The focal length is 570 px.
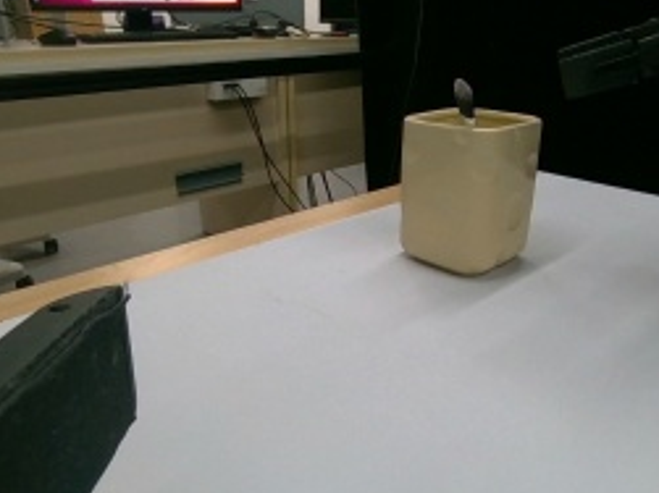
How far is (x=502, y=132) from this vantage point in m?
0.380

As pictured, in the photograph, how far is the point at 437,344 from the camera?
0.334 meters

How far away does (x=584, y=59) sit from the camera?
341mm

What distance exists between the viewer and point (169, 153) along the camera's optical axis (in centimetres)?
152.8

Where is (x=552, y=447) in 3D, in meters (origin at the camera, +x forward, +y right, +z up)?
(0.251, 0.101, -0.091)

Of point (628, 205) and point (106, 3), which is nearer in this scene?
point (628, 205)

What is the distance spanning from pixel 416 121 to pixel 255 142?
1.316 m

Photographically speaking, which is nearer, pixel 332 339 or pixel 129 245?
pixel 332 339

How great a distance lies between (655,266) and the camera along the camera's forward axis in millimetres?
434

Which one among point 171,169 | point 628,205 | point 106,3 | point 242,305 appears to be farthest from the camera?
point 106,3

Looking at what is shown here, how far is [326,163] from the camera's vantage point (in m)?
1.846

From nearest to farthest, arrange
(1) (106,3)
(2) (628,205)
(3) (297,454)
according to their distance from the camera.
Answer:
(3) (297,454) < (2) (628,205) < (1) (106,3)

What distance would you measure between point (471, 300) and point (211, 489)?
22.3 centimetres

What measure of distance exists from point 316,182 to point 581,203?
1.395 meters

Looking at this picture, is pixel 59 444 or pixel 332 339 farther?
pixel 332 339

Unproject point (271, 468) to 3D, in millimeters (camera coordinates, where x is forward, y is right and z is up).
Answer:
(243, -25, -96)

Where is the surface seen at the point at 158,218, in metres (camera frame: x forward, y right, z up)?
(2.466, -0.732, 0.116)

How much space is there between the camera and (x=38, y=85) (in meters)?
1.012

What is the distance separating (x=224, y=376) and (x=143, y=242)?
199.4 cm

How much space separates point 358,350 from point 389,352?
0.018 metres

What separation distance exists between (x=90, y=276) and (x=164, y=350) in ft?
0.608

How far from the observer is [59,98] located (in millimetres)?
1322

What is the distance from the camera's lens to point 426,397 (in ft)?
0.944
